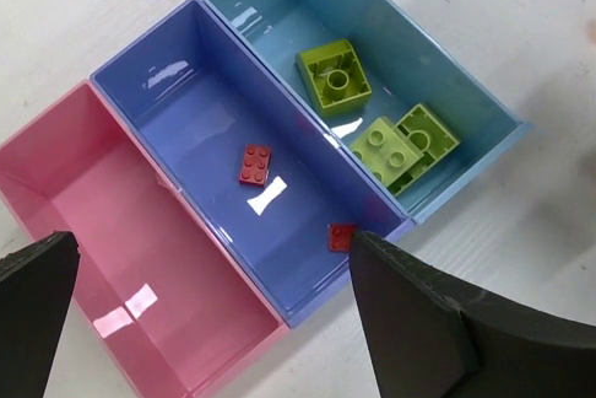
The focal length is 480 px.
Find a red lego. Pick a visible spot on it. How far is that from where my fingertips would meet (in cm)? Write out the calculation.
Where the fingertips would meet: pixel (209, 242), depth ≈ 14.9 cm
Red lego: pixel (258, 155), depth ≈ 29.6 cm
Ahead = object depth − fingertip depth = 29.6 − 14.9 = 14.7 cm
Right of the fingertips ≈ 2.4 cm
Down from the fingertips ≈ -3.7 cm
Distance = √(ahead² + right² + down²) = √(14.7² + 2.4² + (-3.7)²) = 15.3 cm
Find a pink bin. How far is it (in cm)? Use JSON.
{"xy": [177, 312], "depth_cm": 28.8}
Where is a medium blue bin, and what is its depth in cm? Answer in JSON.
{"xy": [195, 97], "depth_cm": 31.9}
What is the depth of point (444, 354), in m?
0.083
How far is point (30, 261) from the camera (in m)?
0.118
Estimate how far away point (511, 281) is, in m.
0.276
